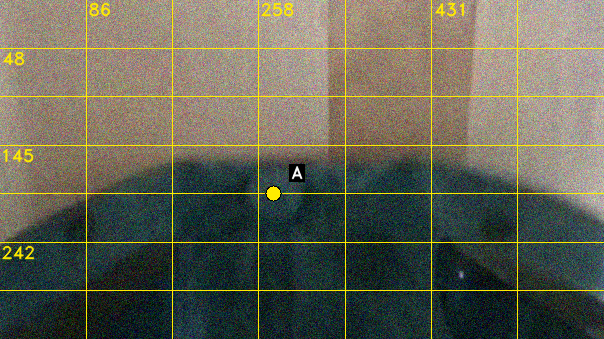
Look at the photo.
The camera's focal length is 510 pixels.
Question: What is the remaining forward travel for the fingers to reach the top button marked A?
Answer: 3.3 centimeters

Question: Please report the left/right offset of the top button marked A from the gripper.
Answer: left by 0.5 centimeters

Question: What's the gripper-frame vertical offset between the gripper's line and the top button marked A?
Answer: up by 0.4 centimeters

